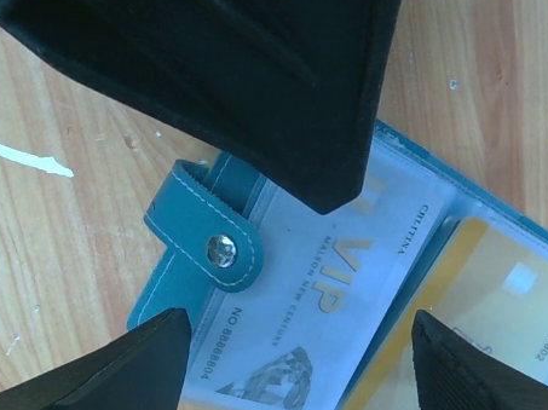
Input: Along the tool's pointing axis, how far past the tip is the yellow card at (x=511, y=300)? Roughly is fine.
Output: Estimated 2 cm.
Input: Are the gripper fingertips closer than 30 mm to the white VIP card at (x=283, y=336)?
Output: yes
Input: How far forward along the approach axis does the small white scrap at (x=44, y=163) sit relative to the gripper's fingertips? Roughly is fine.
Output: Roughly 4 cm.
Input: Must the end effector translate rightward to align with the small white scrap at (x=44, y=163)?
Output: no
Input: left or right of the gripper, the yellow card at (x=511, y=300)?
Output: Right.
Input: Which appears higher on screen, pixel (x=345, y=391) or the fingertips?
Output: In the picture, the fingertips appear higher than pixel (x=345, y=391).
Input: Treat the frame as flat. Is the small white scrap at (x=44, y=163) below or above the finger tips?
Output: The small white scrap at (x=44, y=163) appears above the finger tips in the frame.
